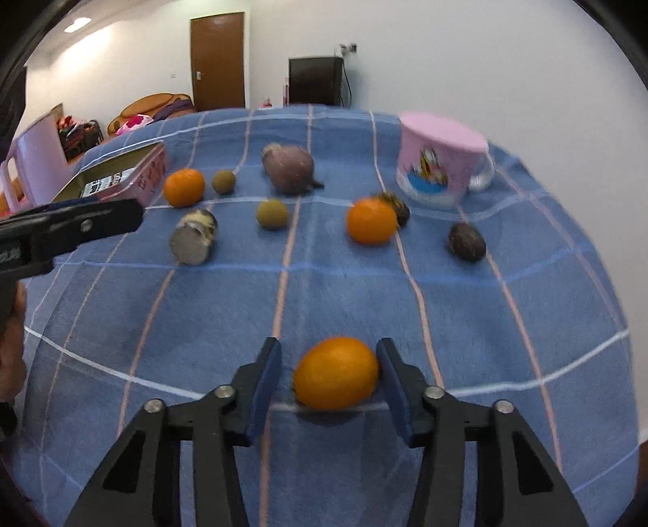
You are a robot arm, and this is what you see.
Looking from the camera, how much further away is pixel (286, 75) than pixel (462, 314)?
That's about 175.7 centimeters.
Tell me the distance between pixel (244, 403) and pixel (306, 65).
About 198.1 centimeters apart.
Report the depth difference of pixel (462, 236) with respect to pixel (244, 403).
Approximately 11.3 centimeters.
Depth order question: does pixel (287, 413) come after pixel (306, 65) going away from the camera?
No
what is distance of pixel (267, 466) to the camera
The depth is 9.1 centimeters.
